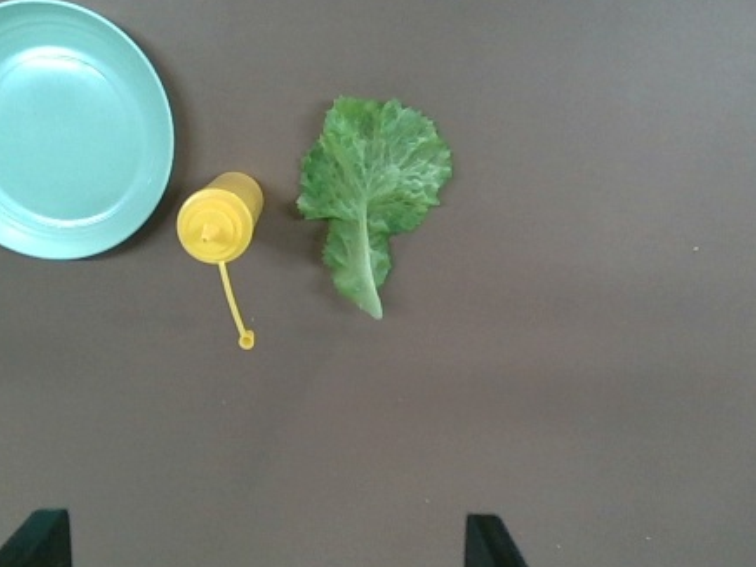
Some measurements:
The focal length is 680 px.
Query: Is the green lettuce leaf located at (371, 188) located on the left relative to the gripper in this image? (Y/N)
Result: N.
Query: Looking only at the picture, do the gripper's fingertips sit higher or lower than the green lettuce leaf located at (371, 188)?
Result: The gripper's fingertips are lower in the picture.
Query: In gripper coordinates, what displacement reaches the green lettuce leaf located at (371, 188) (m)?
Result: It's 0.06 metres to the right, 0.09 metres up and 0.38 metres forward.
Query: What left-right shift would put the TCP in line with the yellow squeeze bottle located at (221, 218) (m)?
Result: Roughly 0.05 metres to the left.
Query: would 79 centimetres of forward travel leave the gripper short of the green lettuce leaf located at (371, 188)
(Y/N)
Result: N.
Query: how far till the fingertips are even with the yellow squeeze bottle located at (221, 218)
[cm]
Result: I'd say 26 centimetres.
